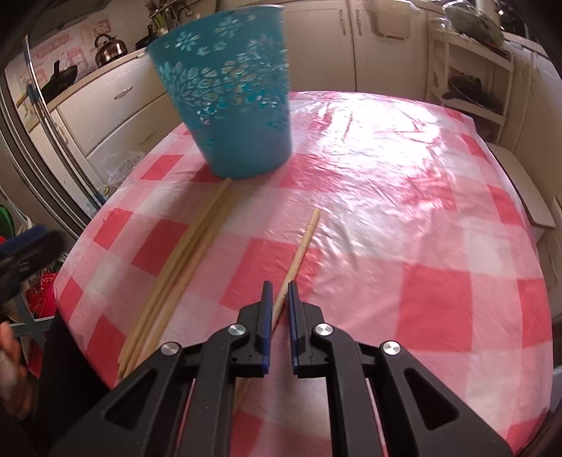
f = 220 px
is the holder near x=231, y=94 further away than 90 millimetres from cam Yes
The single chopstick near x=301, y=242 is how far from the camera? It's roughly 153 millimetres from the lens.
closest to cam between pixel x=162, y=122 and pixel x=246, y=254? Looks like pixel x=246, y=254.
Between pixel x=315, y=286 and the holder near x=231, y=94, how far is it? 150 millimetres
